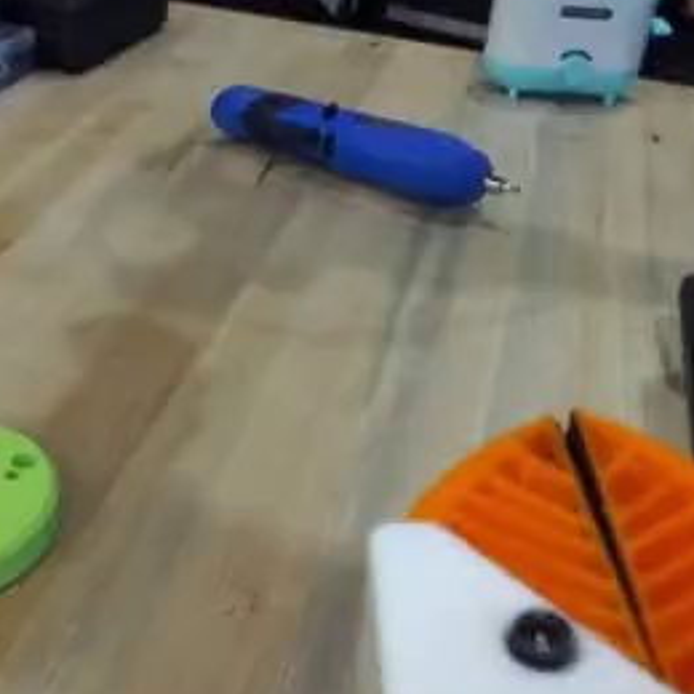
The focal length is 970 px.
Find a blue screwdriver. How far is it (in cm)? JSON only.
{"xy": [353, 145], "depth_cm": 63.7}
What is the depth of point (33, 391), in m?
0.450
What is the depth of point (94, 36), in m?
0.778
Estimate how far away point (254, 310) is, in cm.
52.2
